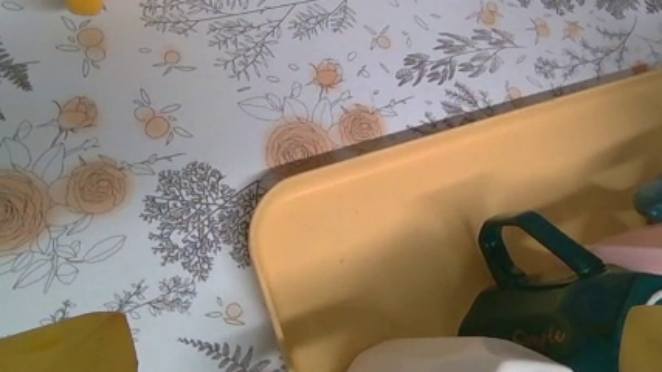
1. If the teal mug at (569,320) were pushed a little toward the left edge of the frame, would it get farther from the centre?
no
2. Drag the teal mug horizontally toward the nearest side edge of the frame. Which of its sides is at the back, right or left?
left
